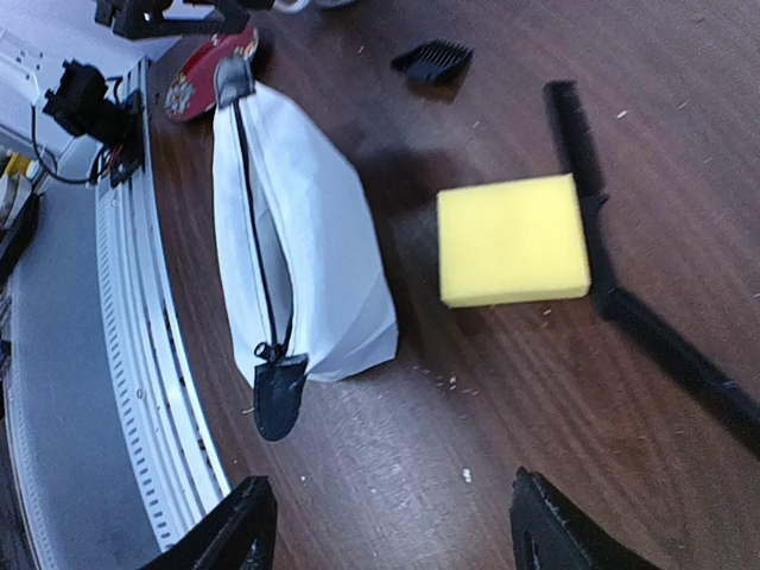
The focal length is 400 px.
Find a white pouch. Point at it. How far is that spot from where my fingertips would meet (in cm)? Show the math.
Where the fingertips would meet: pixel (392, 498), depth ≈ 9.2 cm
White pouch: pixel (306, 296), depth ≈ 18.1 cm
Forward = object depth − fingertip depth = 18.1 − 9.2 = 8.9 cm
Right of the fingertips ≈ -3.7 cm
Down from the fingertips ≈ -4.8 cm
Total distance = √(forward² + right² + down²) = √(8.9² + (-3.7)² + (-4.8)²) = 10.8 cm
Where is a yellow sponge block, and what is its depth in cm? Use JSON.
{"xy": [511, 236], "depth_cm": 22.4}
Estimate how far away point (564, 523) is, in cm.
6.5
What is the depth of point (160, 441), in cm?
32.0
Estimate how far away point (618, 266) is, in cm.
22.4
